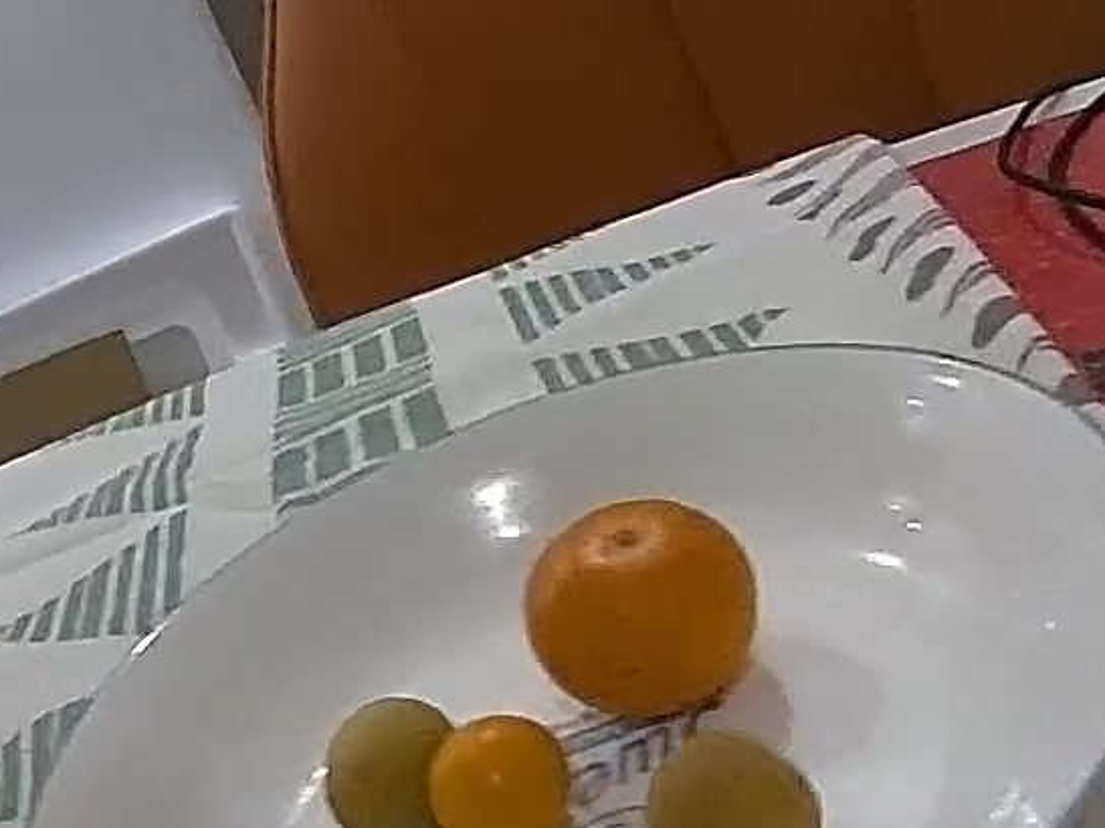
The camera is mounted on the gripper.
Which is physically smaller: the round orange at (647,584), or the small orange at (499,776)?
the small orange
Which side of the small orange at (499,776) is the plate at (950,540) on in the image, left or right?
right
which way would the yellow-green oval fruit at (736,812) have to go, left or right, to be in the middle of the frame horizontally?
left
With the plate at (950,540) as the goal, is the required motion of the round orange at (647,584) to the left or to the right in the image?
right
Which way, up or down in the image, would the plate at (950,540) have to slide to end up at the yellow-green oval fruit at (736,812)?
down
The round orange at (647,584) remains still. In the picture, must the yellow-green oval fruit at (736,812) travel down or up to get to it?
up
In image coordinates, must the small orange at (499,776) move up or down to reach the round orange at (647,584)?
up
